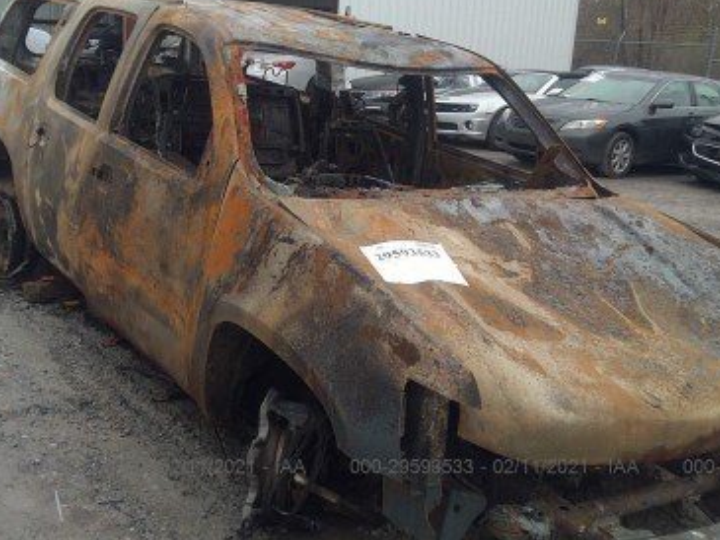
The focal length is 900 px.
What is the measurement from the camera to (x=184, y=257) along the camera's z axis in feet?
11.5

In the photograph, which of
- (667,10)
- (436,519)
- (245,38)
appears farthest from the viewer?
(667,10)

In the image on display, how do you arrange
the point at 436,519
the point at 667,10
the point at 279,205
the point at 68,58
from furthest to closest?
1. the point at 667,10
2. the point at 68,58
3. the point at 279,205
4. the point at 436,519

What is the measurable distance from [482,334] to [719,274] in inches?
53.9

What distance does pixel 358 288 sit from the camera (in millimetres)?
2786

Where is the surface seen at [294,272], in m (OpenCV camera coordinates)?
(-0.21, 0.01, 2.97)

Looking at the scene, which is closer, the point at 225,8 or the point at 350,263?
the point at 350,263

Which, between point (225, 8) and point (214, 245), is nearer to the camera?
point (214, 245)

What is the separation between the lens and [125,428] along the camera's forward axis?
3.98 metres

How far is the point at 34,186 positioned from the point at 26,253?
35.9 inches

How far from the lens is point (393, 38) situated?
4389 mm

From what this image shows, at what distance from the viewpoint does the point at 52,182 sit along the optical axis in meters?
4.58

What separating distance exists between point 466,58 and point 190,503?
2470mm

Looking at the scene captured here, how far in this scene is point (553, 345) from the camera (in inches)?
113

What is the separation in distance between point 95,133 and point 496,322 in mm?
2309

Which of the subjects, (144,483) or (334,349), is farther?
(144,483)

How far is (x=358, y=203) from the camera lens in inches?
133

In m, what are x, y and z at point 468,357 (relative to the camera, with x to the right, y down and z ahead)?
(0.31, 0.25, 2.64)

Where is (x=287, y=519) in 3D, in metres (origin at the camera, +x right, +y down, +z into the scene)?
(-0.26, 0.87, 3.22)

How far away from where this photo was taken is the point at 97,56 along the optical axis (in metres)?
5.06

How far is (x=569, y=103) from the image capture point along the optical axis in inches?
522

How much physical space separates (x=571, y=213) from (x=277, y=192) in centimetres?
129

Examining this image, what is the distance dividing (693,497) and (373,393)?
1.20m
